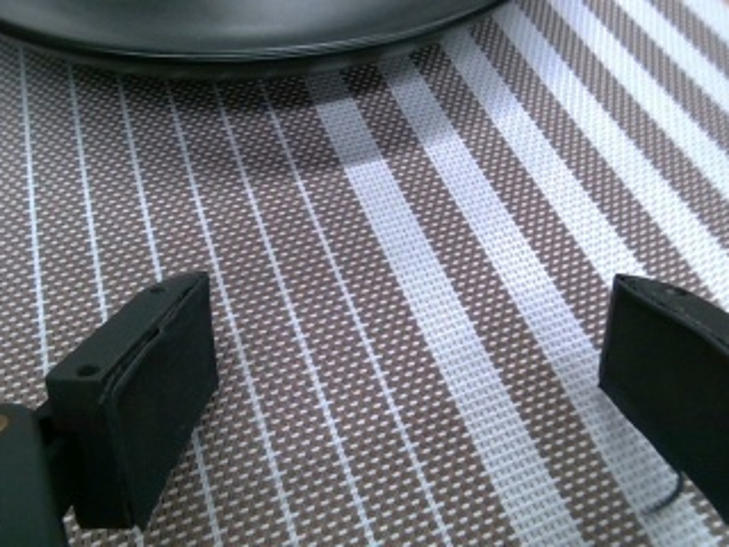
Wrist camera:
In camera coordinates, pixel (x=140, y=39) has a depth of one hundred thirty-six millimetres.
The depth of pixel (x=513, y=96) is one hundred forty-four millimetres.
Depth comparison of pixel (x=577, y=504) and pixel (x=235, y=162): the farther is pixel (x=235, y=162).
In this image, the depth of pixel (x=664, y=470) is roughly ninety-six millimetres.
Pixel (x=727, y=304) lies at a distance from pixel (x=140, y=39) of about one hundred sixty-five millimetres.
